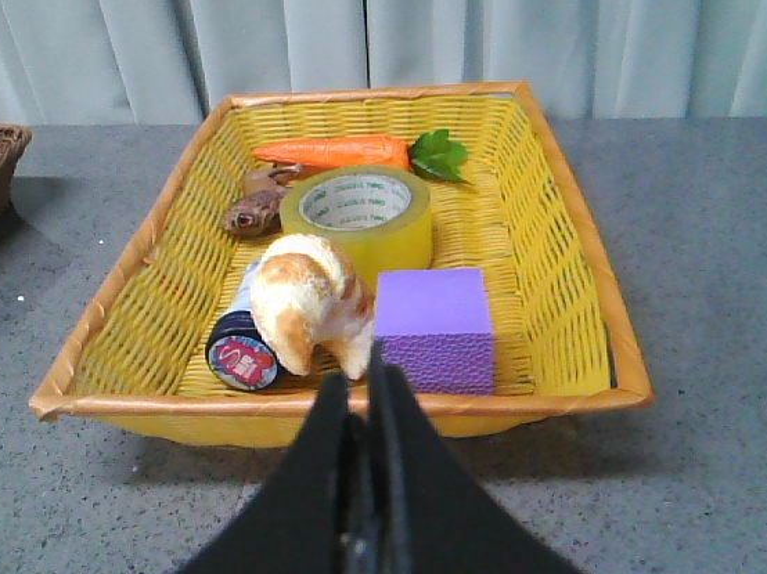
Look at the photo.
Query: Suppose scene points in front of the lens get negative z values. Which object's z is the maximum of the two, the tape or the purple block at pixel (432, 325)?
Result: the purple block
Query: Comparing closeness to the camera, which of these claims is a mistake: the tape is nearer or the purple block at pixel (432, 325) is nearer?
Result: the tape is nearer
